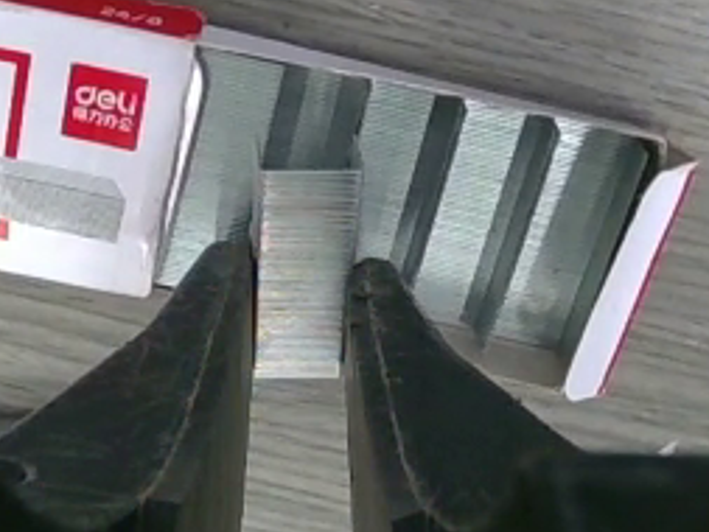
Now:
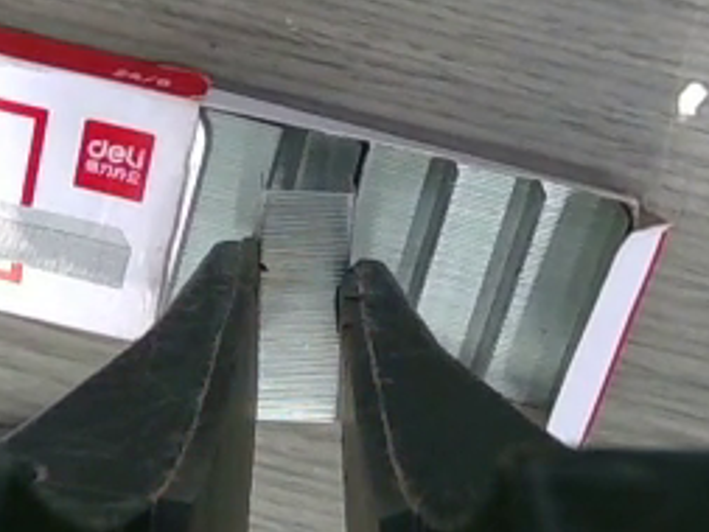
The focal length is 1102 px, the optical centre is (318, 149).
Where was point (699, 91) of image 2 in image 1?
out of view
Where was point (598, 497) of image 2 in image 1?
on the gripper
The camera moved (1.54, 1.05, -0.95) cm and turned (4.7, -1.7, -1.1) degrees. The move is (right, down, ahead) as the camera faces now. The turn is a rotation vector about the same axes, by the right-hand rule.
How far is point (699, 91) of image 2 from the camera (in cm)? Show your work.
Match in image 1: out of view, so can't triangulate
Depth by eye ≈ 15.5 cm
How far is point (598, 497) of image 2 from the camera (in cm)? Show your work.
Match in image 1: it moves with the camera, so can't triangulate
Depth by eye ≈ 3.4 cm
